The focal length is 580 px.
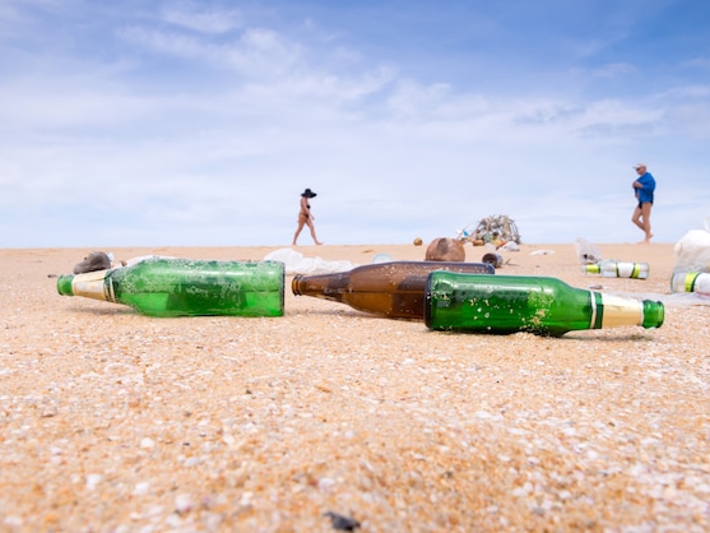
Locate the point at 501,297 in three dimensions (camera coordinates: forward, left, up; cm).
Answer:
(219, -55, -12)

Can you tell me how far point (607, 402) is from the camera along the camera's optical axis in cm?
146

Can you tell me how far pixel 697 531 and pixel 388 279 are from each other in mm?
1924

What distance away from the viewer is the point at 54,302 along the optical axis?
3.18 metres

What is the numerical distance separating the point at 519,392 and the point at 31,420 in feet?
3.76

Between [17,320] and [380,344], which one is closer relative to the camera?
[380,344]

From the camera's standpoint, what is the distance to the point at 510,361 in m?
1.84

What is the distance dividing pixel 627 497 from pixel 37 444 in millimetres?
1075

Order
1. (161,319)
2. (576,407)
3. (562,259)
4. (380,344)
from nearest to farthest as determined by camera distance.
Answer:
(576,407) < (380,344) < (161,319) < (562,259)

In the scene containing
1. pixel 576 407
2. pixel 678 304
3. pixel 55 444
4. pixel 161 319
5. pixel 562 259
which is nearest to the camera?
pixel 55 444

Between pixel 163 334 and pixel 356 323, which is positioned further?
pixel 356 323

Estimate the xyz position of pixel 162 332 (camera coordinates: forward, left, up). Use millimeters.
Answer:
(2157, 709, -242)

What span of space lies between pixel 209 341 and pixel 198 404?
708mm

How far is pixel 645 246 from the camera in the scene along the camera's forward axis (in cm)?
1067

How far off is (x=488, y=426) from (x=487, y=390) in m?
0.28

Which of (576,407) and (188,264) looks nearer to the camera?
(576,407)

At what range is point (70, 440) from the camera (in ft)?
3.74

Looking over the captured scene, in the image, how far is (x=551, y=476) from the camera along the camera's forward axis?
3.41 ft

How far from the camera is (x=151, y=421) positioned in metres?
1.24

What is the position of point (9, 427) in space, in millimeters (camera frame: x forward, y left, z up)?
(1196, 703, -328)

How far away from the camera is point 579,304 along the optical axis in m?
2.17

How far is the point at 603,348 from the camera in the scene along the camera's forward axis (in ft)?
6.73

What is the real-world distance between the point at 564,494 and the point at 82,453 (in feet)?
2.85
